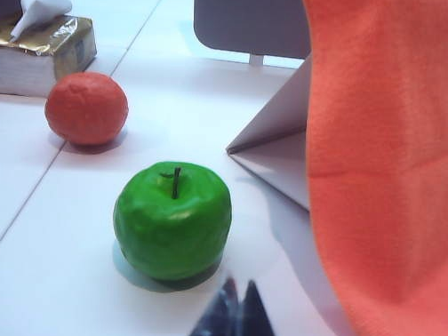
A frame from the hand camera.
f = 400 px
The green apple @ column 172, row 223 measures 7.8 centimetres across.
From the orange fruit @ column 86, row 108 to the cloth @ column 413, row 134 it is 28.5 centimetres.
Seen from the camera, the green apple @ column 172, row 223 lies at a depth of 25.4 centimetres.
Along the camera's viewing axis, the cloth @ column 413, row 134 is 26.8 centimetres out.
